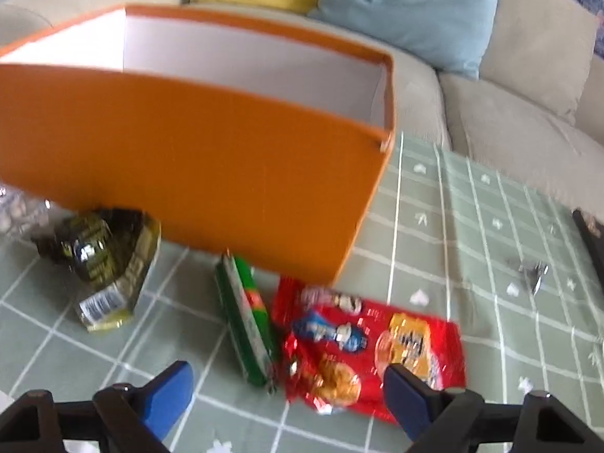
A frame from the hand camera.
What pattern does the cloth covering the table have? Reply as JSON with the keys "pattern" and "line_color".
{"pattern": "grid of lines with small motifs", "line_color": "white"}

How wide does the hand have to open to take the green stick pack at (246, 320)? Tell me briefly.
Somewhere near 2.3cm.

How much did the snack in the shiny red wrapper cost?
The photo can't show that.

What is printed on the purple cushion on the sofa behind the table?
There is no purple cushion in view; the sofa has a light blue one, along with beige and yellow ones.

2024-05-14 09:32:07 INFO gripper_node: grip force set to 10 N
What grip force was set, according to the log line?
10 N

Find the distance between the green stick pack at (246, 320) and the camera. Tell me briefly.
20.1cm, roughly.

